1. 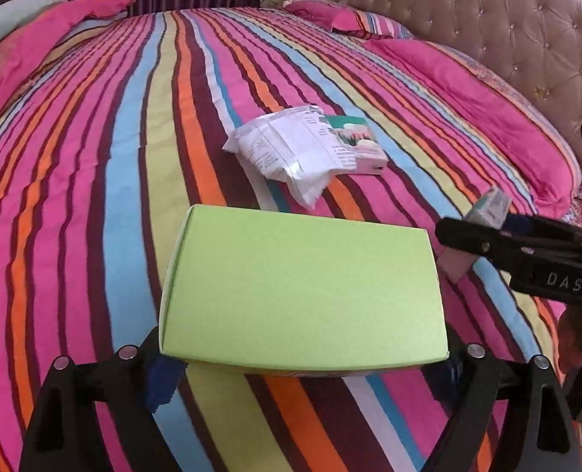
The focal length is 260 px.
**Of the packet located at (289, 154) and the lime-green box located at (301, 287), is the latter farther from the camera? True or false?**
false

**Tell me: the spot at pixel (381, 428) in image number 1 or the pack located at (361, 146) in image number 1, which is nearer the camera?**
the spot at pixel (381, 428) in image number 1

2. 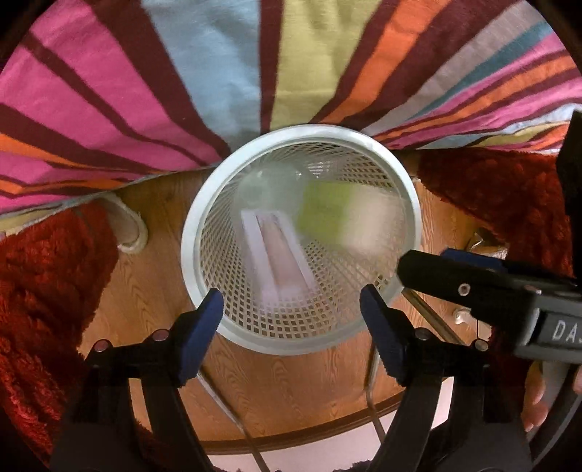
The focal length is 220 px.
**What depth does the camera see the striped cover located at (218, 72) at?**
65 mm

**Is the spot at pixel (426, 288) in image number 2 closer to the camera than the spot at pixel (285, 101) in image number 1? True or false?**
true

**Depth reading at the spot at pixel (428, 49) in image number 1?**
526 mm

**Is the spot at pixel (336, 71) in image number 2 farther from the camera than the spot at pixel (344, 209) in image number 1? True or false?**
false

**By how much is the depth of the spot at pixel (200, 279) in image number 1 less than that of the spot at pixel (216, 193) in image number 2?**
107 mm

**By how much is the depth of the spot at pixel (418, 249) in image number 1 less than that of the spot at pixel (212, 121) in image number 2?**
28 mm

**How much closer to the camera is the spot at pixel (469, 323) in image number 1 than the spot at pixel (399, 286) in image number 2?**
90 mm

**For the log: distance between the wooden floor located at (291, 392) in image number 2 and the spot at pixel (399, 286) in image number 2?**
537 mm

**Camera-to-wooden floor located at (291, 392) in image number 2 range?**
564 mm

